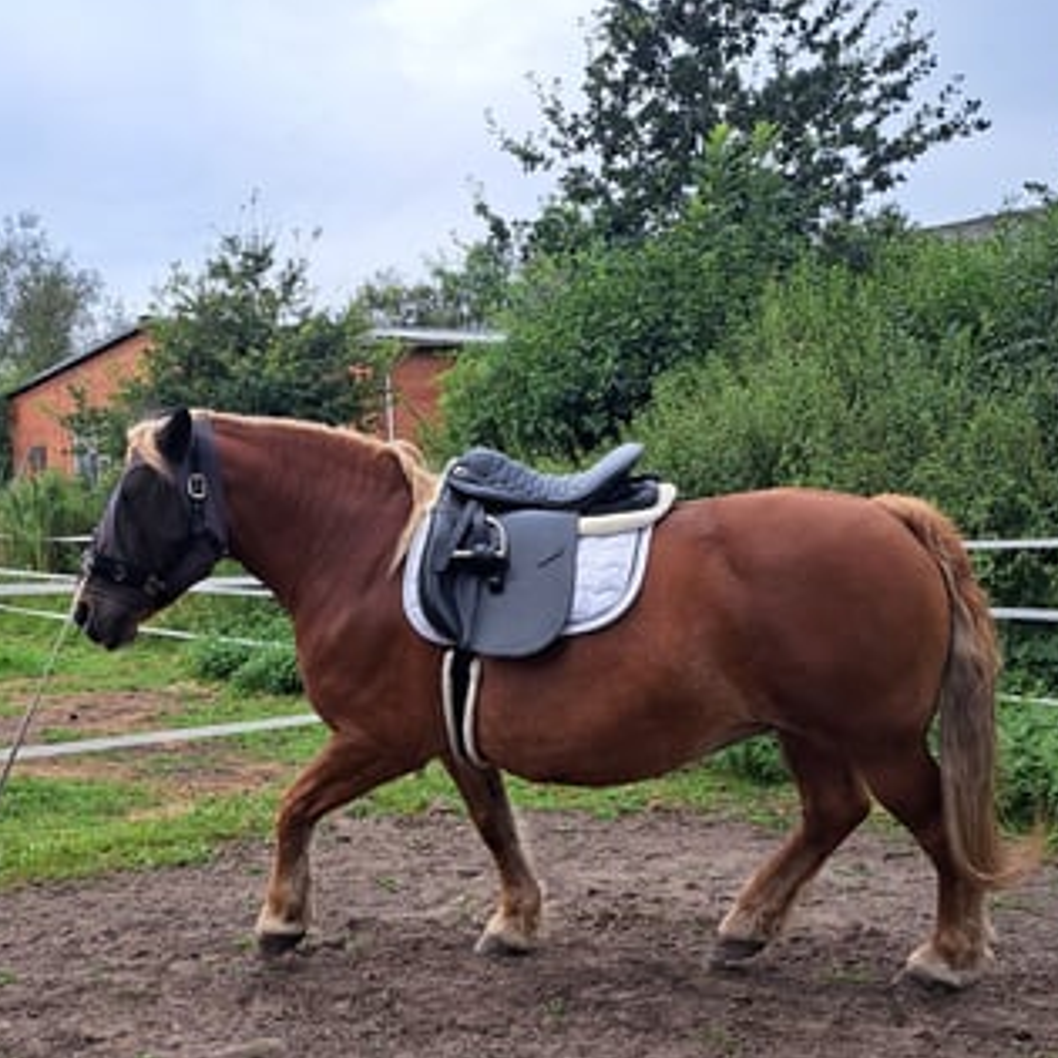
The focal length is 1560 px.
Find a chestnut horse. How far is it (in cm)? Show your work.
Location: (616, 693)
Endpoints: (92, 545), (992, 754)
Size in the image = sqrt((992 - 92)^2 + (754 - 545)^2) = 924 px
Physical size ≈ 246.4 cm
Depth = focal length * physical size / size in the image = 1560 * 246.4 / 924 = 416.0 cm
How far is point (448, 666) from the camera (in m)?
4.274
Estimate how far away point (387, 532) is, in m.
4.428
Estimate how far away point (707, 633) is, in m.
4.080
